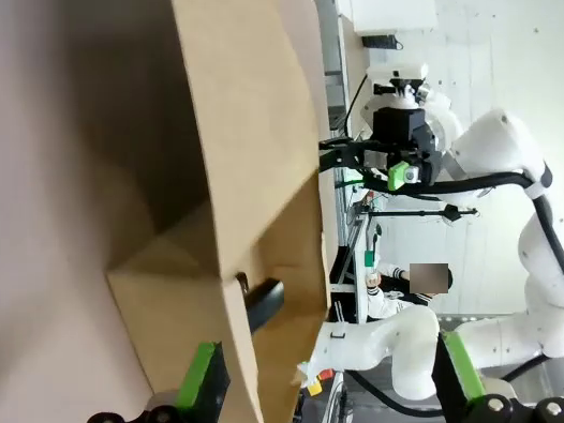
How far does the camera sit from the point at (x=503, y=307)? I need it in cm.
343.1
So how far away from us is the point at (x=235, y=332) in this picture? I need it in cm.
21.7
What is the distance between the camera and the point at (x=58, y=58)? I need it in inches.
7.4
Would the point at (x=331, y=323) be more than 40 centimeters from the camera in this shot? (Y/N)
Y
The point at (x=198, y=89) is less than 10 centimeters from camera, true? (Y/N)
N
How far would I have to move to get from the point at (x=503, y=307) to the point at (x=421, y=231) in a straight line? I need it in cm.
126.8
